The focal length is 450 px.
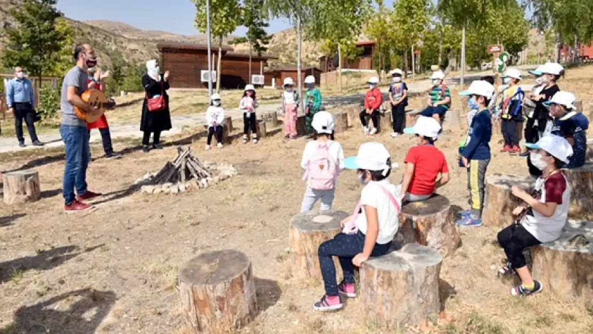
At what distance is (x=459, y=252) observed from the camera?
4.75 meters

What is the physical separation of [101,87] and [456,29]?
1574 cm

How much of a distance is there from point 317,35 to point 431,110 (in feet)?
20.5

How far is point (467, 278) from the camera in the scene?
13.9 feet

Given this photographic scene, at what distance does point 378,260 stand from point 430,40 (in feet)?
127

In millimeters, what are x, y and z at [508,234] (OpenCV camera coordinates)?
(1814, 580, 3816)

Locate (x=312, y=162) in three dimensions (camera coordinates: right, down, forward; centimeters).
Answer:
(17, -5, 480)

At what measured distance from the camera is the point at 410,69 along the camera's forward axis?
49188 mm

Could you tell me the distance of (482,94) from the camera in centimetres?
495

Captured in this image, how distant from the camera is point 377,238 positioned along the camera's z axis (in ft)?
11.4

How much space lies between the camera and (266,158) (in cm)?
1012

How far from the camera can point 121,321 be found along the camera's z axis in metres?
3.77

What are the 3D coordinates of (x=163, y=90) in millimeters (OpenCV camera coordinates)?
(-3180, -1823, 10656)

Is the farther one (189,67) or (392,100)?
(189,67)

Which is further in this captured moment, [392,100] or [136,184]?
[392,100]

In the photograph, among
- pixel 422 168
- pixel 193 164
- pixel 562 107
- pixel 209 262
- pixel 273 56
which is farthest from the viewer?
pixel 273 56

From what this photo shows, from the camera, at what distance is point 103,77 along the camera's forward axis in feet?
28.1

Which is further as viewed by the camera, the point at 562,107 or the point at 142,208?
the point at 142,208

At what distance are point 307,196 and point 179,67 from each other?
2931 cm

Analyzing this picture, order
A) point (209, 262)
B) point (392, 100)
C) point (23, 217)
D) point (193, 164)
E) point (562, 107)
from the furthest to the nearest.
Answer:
point (392, 100)
point (193, 164)
point (23, 217)
point (562, 107)
point (209, 262)

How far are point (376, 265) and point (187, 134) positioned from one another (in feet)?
35.2

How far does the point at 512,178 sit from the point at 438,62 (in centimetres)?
4147

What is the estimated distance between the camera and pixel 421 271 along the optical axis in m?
3.29
